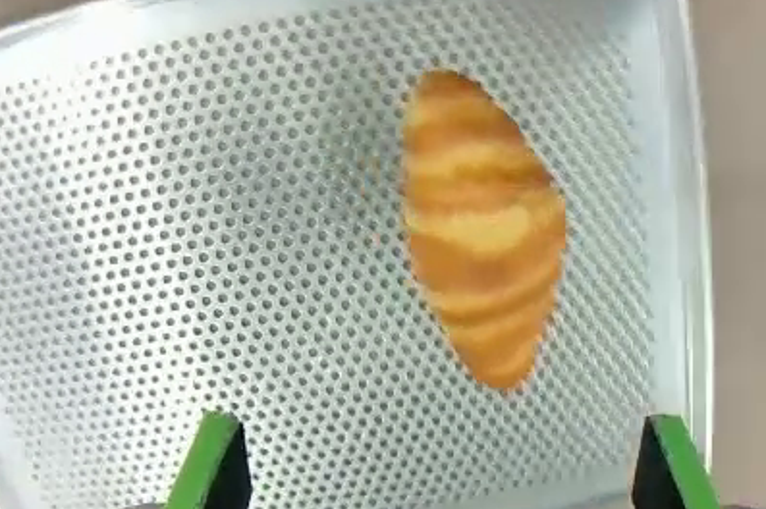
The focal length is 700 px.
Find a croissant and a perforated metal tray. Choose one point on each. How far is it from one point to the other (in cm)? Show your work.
Croissant: at (483, 199), depth ≈ 27.5 cm
Perforated metal tray: at (143, 184), depth ≈ 30.1 cm
Offset in the image plane ≈ 15.3 cm
Depth offset = 30.1 - 27.5 = 2.6 cm
Straight-line distance = √(offset in the image plane² + depth offset²) = √(15.3² + 2.6²) = 15.5 cm
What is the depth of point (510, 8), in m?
0.31
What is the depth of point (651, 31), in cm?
31.7
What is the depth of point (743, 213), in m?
0.34
